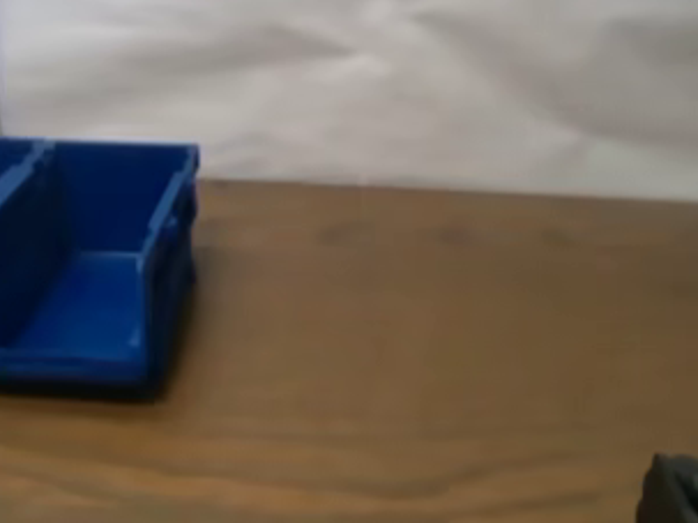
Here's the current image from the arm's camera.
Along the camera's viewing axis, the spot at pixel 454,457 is 365 millimetres out.
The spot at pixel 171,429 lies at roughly 368 millimetres from the camera.
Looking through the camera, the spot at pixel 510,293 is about 498 millimetres away.
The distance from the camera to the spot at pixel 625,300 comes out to 499 millimetres.
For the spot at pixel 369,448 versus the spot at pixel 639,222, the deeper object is the spot at pixel 639,222.
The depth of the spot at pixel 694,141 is 613 millimetres.
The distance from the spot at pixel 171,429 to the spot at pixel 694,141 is 471 millimetres.
